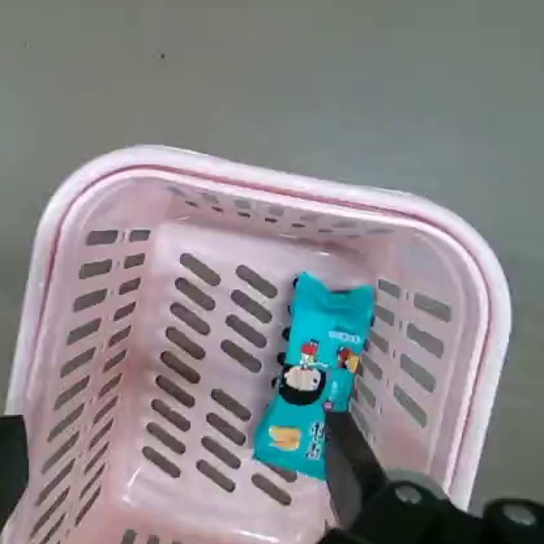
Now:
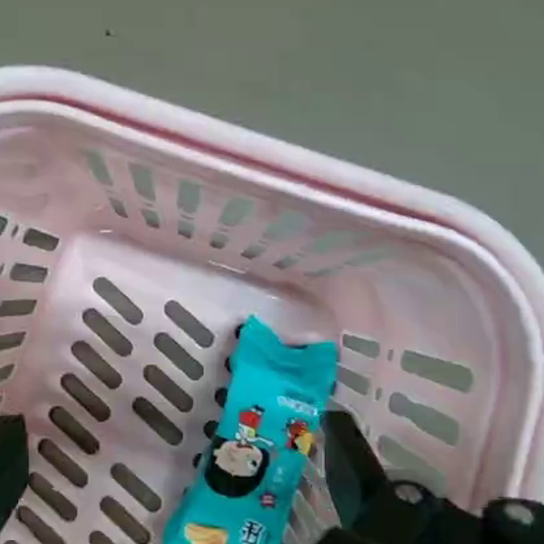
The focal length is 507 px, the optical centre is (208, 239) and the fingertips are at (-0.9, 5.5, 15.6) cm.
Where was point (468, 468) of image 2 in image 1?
[448, 373]
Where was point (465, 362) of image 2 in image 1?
[448, 303]
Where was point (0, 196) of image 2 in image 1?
[115, 218]
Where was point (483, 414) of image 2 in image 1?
[456, 339]
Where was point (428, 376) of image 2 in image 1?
[429, 311]
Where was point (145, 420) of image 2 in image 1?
[232, 356]
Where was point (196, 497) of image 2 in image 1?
[275, 408]
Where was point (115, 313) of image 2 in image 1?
[199, 279]
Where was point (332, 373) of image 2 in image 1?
[370, 310]
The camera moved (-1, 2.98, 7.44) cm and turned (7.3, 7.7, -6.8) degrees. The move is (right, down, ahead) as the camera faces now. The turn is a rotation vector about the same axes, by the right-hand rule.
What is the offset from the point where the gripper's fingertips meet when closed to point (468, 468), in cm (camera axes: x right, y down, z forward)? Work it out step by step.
Same point in image 1: (448, 373)
Lens distortion: small
Without the rotation = (448, 373) rotated by (-7.3, -7.7, 6.8) degrees = (357, 460)
Disparity in x = 357 - 468 = -111 px
Pixels from centre = 357 - 208 = 149 px
Depth = (focal length * move right - pixels from centre * move ahead) / disparity = (507 * (-1) - 149 * 7.44) / (-111) = (-507 - 1108.56) / (-111) = -1615.56 / (-111) = 14.6 cm
Right of the camera ~ 7.6 cm
Down from the camera ~ 6.7 cm
Offset = (right, down, depth) - fingertips = (7.6, 6.7, 14.6) - (-0.9, 5.5, 15.6) = (8.5, 1.2, -1.0) cm
Would the fingertips close on that exact spot? no
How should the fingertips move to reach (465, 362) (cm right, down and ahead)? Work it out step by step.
Same point in image 1: (448, 303)
Lens distortion: small
Without the rotation = (448, 303) rotated by (-7.3, -7.7, 6.8) degrees = (362, 389)
Disparity in x = 362 - 465 = -103 px
Pixels from centre = 362 - 208 = 154 px
Depth = (focal length * move right - pixels from centre * move ahead) / disparity = (507 * (-1) - 154 * 7.44) / (-103) = (-507 - 1145.76) / (-103) = -1652.76 / (-103) = 16.0 cm
Right of the camera = (x - centre x) * depth / focal length = (465 - 208) * 16.0 / 507 = 8.1 cm
Down from the camera = (y - centre y) * depth / focal length = (362 - 239) * 16.0 / 507 = 3.9 cm
Offset = (right, down, depth) - fingertips = (8.1, 3.9, 16.0) - (-0.9, 5.5, 15.6) = (9.0, -1.6, 0.4) cm
Would the fingertips close on that exact spot? no
